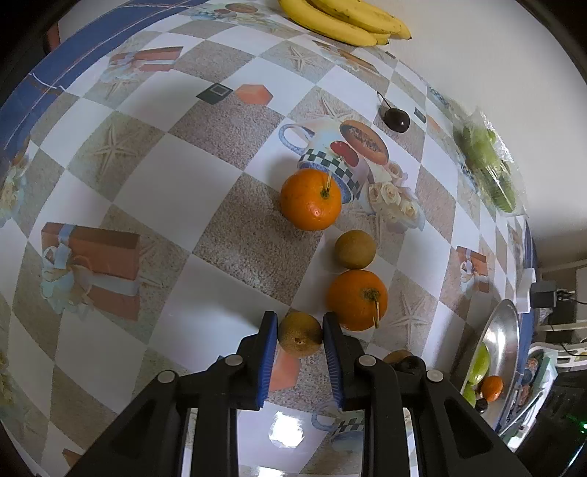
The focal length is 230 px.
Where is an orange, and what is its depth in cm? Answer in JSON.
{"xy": [353, 295], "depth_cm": 11.7}
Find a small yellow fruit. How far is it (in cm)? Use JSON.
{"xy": [300, 330], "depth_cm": 11.2}
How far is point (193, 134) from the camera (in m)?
0.126
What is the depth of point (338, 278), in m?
0.128
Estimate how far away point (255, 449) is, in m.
0.111
